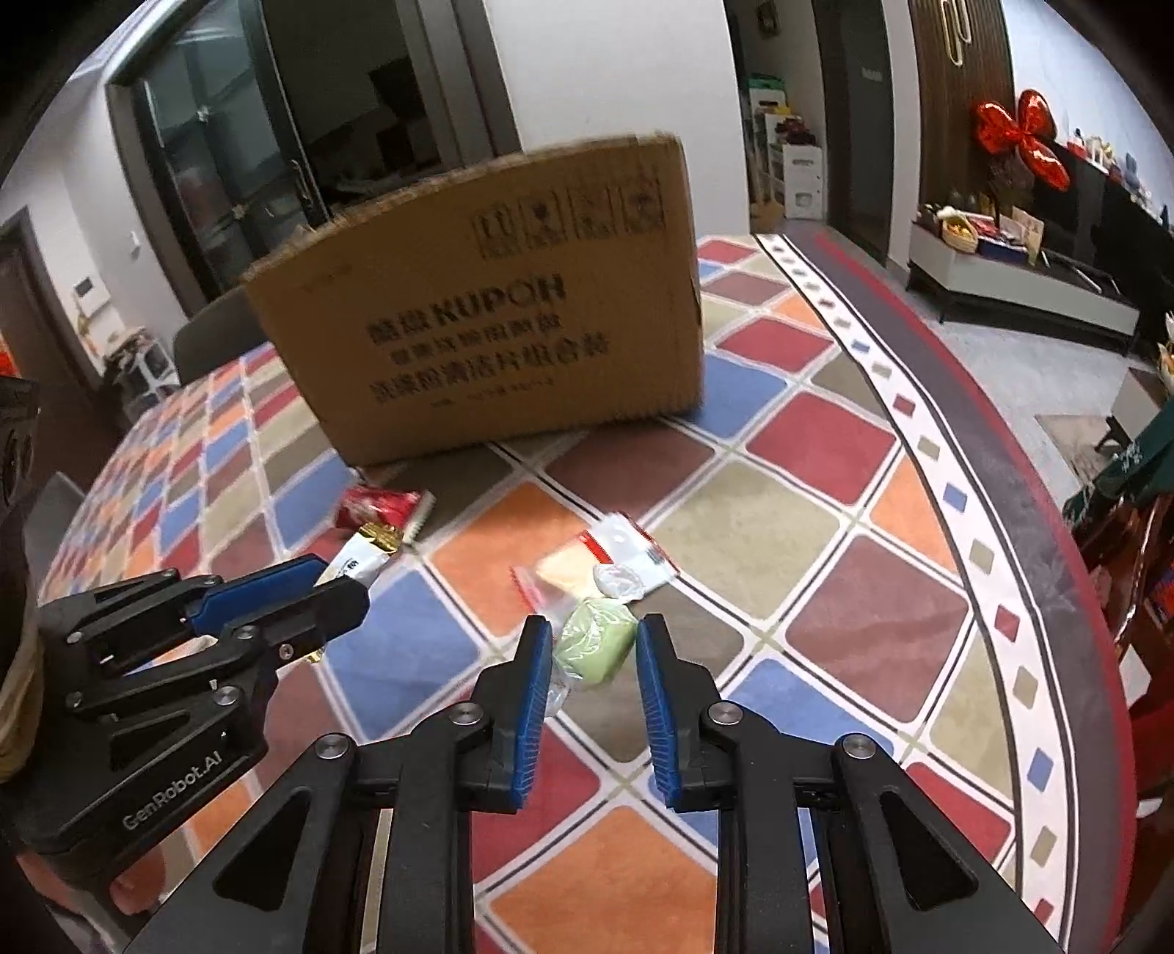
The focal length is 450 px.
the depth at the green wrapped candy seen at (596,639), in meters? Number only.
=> 0.113
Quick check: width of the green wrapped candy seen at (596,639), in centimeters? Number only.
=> 1.9
